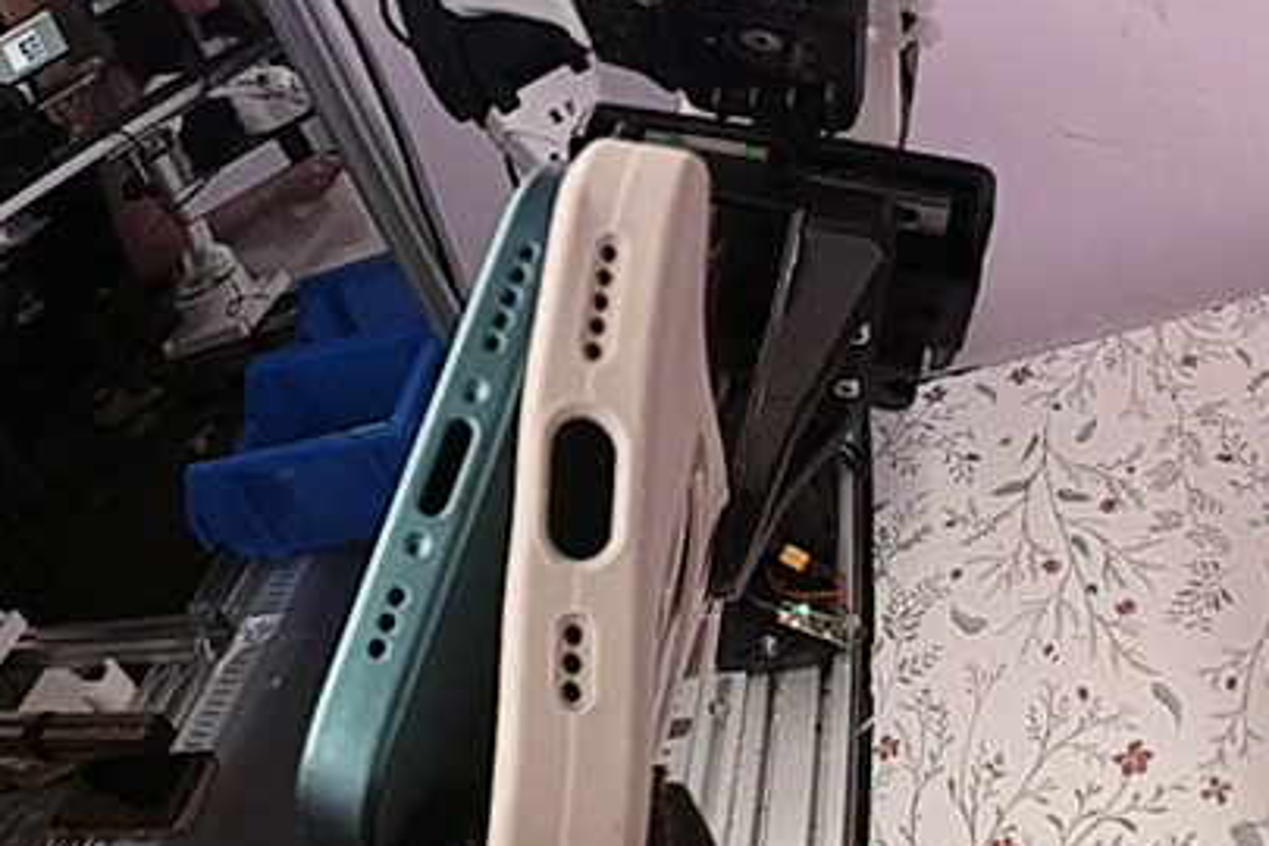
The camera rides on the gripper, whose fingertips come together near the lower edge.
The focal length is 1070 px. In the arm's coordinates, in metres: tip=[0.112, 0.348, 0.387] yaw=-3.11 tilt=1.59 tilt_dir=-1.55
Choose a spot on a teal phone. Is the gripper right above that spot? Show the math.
Teal phone: at (402, 725)
Where the gripper would land: (564, 826)
Error right in the picture: about -0.006 m
Error up in the picture: about -0.003 m
Picture right, in the arm's axes = (cos(yaw), sin(yaw)) = (cos(-3.11), sin(-3.11)) = (-1.000, -0.032)
Picture up, in the arm's axes = (-sin(yaw), cos(yaw)) = (0.032, -1.000)
Move = error right * picture right + error up * picture up = -0.006 * (-1.000, -0.032) + (-0.003) * (0.032, -1.000) = (0.006, 0.003) m
Target = tip + move = (0.112, 0.348) + (0.006, 0.003) = (0.118, 0.351) m
Distance to move = sqrt(0.006^2 + 0.003^2) = 0.007 m
Lined up (within 0.02 m)? 0.007 < 0.02, so yes
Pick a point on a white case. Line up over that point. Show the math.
White case: at (596, 631)
Where the gripper would land: (564, 826)
Error right in the picture: about 0.014 m
Error up in the picture: about -0.005 m (measured parallel to the ground, though from here the point appears above the landing spot)
Picture right, in the arm's axes = (cos(yaw), sin(yaw)) = (cos(-3.11), sin(-3.11)) = (-1.000, -0.032)
Picture up, in the arm's axes = (-sin(yaw), cos(yaw)) = (0.032, -1.000)
Move = error right * picture right + error up * picture up = 0.014 * (-1.000, -0.032) + (-0.005) * (0.032, -1.000) = (-0.014, 0.005) m
Target = tip + move = (0.112, 0.348) + (-0.014, 0.005) = (0.098, 0.353) m
Distance to move = sqrt((-0.014)^2 + 0.005^2) = 0.015 m
Lined up to begin with (within 0.02 m)? 0.015 < 0.02, so yes
